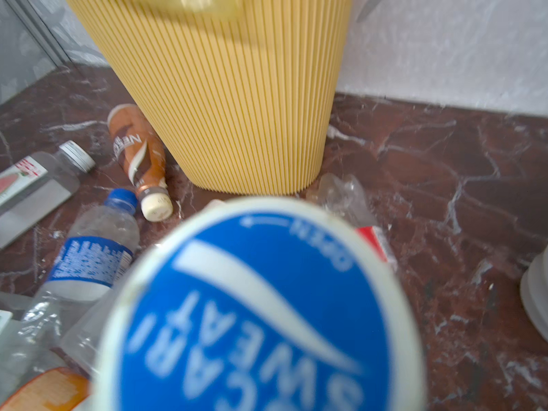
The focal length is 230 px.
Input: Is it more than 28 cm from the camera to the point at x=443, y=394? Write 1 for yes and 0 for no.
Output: 0
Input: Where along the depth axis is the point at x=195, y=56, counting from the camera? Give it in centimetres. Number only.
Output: 16.4
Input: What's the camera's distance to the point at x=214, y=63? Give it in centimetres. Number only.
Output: 16.7
